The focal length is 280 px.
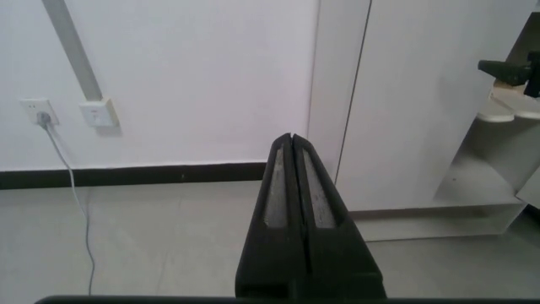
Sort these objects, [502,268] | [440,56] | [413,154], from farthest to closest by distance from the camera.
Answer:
[502,268], [413,154], [440,56]

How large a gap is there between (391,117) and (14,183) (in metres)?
0.993

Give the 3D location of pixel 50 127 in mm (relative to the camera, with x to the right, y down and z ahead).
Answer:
(-553, -68, 694)

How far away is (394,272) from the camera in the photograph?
2.112ft

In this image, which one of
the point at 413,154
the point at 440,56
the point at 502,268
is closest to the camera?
the point at 440,56

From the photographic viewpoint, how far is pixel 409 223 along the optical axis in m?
0.735

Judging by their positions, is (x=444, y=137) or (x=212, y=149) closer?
(x=444, y=137)

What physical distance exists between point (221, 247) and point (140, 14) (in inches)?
21.85

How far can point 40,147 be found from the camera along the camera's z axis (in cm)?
72.3

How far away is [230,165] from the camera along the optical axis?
79.4cm

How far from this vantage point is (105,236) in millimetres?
694

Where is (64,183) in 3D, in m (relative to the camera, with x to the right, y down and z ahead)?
(-0.584, 0.084, 0.785)

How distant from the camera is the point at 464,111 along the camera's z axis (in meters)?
0.475

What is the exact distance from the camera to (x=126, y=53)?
2.002 ft

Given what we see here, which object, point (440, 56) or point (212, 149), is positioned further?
point (212, 149)

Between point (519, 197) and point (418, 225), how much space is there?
0.748ft

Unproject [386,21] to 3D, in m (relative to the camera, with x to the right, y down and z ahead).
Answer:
(0.162, -0.181, 0.370)

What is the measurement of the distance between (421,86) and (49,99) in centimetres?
80.2

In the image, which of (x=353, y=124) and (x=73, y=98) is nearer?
(x=353, y=124)

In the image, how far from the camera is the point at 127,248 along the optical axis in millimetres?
673

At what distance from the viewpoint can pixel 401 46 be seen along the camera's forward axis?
0.392 meters

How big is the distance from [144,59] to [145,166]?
301 mm

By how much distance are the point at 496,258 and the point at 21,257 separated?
117.6 centimetres
